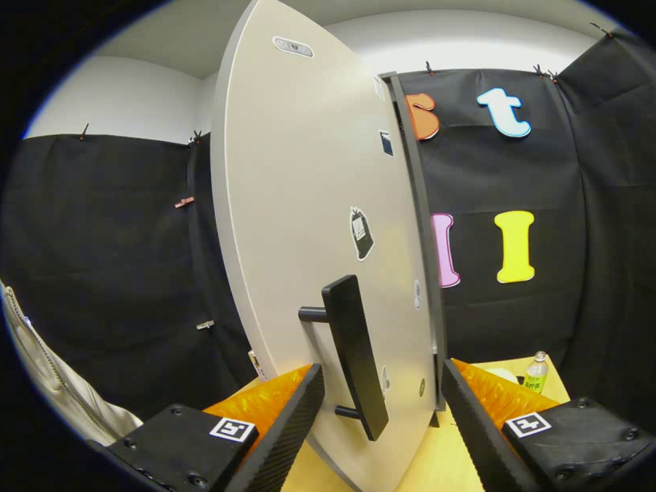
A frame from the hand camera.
Out of the point at [219, 334] and the green label @ [536, 371], closest to the camera is the green label @ [536, 371].
The point at [603, 249] appears at a camera distance of 468 millimetres.
Of the point at [561, 189] and the point at [210, 198], the one with the larger depth is the point at [210, 198].
The segment joining the green label @ [536, 371] and the point at [599, 291] has a length of 454 millimetres.
